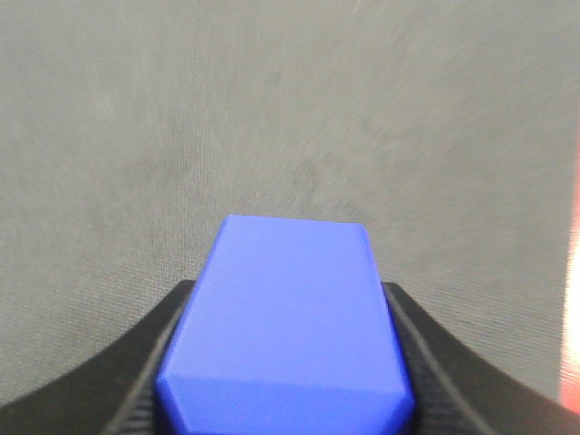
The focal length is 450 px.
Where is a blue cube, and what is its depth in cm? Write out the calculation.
Position in the image: (285, 344)
Edges: (178, 325), (392, 325)
Apparent size = 392 - 178 = 214 px
Physical size ≈ 4.5 cm
Depth = focal length · physical size / apparent size = 450 · 4.5 / 214 = 9.5 cm
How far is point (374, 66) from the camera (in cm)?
36.4
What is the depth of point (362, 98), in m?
0.35
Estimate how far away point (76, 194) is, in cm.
33.4
